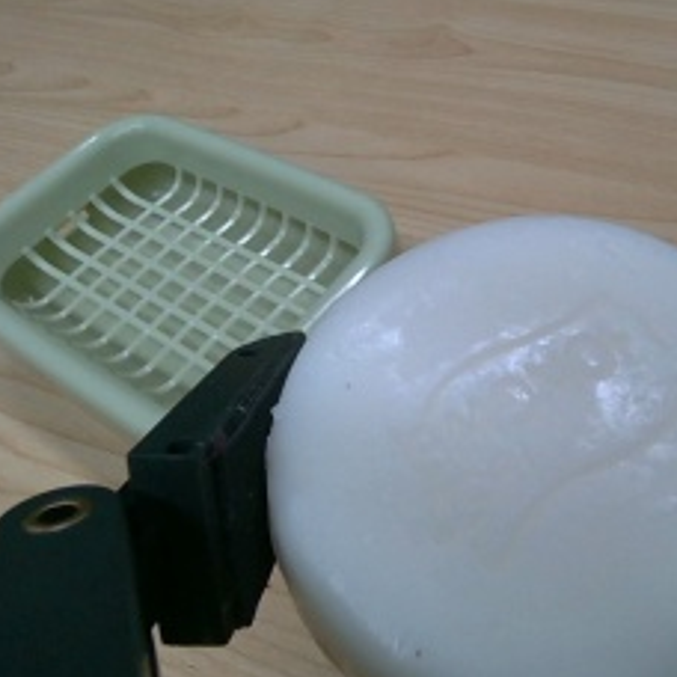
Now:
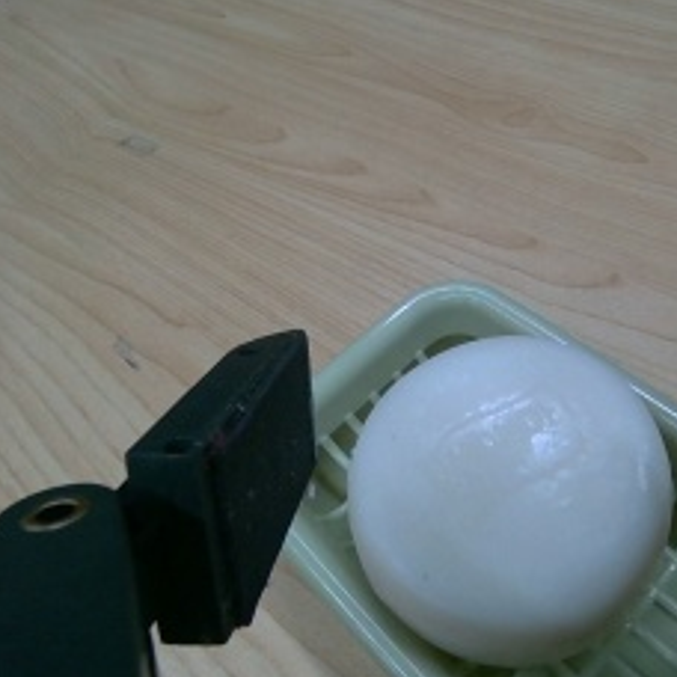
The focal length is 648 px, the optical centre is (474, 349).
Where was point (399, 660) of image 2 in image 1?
[60, 359]
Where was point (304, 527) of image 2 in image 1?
out of view
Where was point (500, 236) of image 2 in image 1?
[206, 111]
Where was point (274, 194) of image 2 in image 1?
[4, 114]
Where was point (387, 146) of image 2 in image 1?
[110, 62]
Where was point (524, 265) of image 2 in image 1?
[225, 128]
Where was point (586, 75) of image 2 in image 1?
out of view
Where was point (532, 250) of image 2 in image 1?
[232, 116]
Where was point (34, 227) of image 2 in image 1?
out of view
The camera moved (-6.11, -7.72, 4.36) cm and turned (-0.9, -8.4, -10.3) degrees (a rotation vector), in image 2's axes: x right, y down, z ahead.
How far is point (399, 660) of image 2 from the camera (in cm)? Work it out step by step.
In image 1: (60, 359)
Lens distortion: small
With the camera's turn undone = (60, 359) rotated by (0.9, 8.4, 10.3) degrees = (188, 288)
Shift in y = 288 − 660 = -372 px
Pixels from centre = 288 − 349 = -61 px
Depth = (focal length × move down − pixels from centre × move ahead) ÷ shift = (648 × (-7.72) − (-61) × 4.36) ÷ (-372) = (-5002.56 − (-265.96)) ÷ (-372) = -4736.6 ÷ (-372) = 12.7 cm
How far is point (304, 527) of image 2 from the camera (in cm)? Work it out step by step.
In image 1: out of view, so can't triangulate
Depth by eye ≈ 14.7 cm
